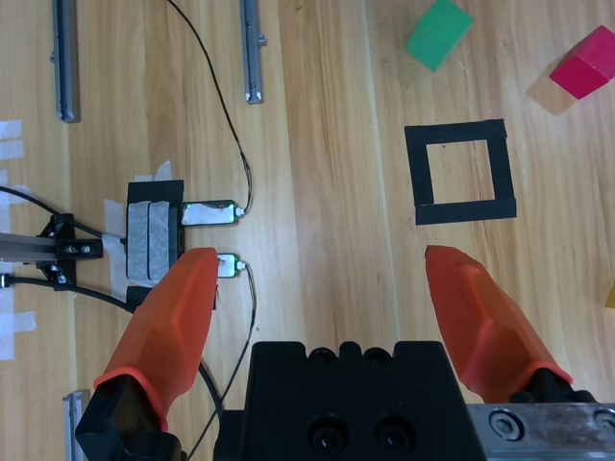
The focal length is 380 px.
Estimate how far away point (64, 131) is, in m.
0.382
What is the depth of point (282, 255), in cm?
37.3
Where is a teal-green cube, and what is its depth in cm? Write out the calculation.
Position in the image: (439, 33)
Endpoints: (420, 18), (455, 47)
Apparent span = √((455 - 420)² + (47 - 18)²) = 45 px
Physical span ≈ 4.2 cm
Distance from the camera = focal length × physical span / apparent span = 380 × 4.2 / 45 = 35.5 cm
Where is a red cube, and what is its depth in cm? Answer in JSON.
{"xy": [585, 64], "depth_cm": 34.9}
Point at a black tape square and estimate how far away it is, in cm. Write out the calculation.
Position in the image: (454, 133)
Endpoints: (411, 176), (510, 167)
Apparent span = √((510 - 411)² + (176 - 167)²) = 99 px
Physical span ≈ 10.1 cm
Distance from the camera = focal length × physical span / apparent span = 380 × 10.1 / 99 = 38.8 cm
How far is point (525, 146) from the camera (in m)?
0.382
